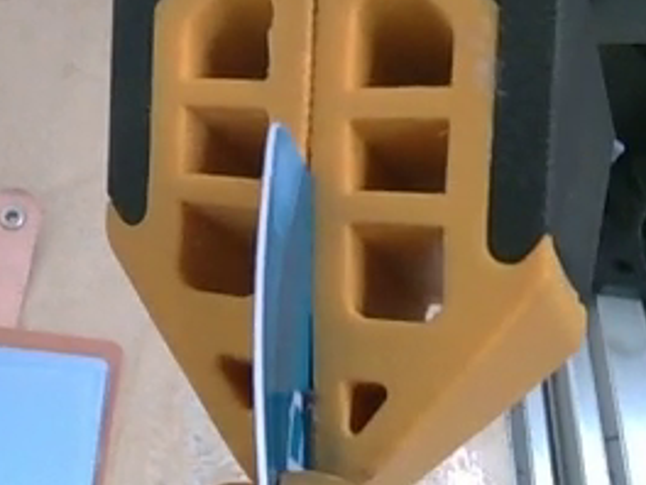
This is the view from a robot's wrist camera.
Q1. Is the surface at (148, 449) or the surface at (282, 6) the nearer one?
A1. The surface at (282, 6)

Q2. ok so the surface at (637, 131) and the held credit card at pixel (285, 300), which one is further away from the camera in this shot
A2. The surface at (637, 131)

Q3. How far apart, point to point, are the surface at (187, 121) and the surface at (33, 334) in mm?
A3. 274 millimeters

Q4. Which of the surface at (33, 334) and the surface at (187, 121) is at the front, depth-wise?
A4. The surface at (187, 121)

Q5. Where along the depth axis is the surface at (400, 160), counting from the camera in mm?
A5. 107 millimeters

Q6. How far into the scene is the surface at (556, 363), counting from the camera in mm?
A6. 114 millimeters

